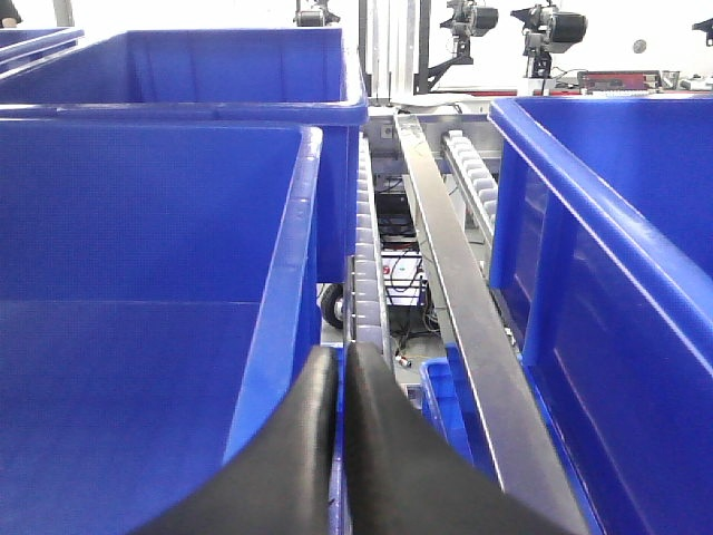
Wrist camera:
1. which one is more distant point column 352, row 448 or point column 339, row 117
point column 339, row 117
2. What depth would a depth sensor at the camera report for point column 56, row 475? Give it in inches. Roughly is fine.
13
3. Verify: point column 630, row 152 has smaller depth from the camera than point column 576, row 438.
No.
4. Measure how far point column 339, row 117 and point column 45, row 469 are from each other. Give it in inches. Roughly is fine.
12
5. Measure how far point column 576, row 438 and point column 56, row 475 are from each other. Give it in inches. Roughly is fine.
12
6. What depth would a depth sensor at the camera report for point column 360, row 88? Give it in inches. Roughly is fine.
19
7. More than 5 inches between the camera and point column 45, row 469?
Yes.
